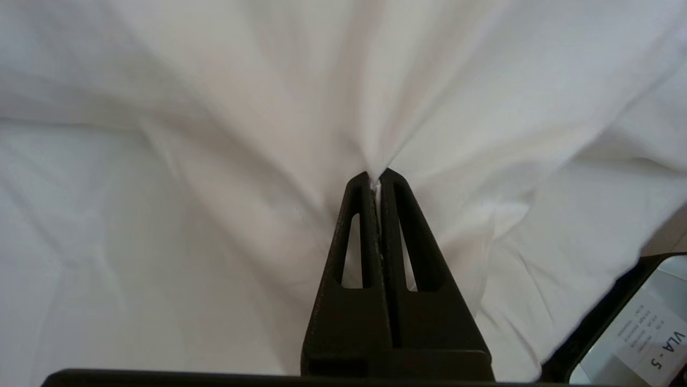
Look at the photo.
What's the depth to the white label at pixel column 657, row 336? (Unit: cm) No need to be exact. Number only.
47
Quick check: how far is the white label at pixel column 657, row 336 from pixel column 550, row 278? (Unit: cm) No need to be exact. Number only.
41
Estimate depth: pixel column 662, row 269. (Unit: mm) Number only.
482
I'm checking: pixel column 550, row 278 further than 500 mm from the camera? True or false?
False
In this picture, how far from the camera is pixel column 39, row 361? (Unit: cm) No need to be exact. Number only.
21
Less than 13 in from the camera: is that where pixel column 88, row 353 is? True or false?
True
